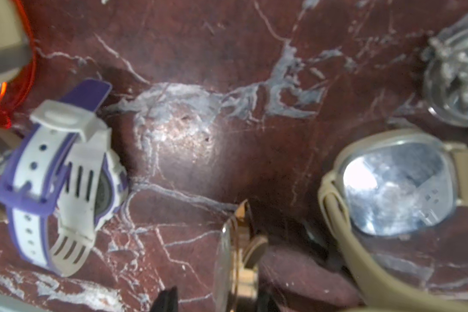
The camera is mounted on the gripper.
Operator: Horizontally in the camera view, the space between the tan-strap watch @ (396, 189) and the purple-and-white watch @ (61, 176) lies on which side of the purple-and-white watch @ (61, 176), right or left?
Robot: Right
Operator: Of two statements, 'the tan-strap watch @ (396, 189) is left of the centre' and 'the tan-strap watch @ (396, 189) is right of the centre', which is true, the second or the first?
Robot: The second
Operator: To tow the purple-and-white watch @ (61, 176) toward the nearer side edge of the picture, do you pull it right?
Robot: No
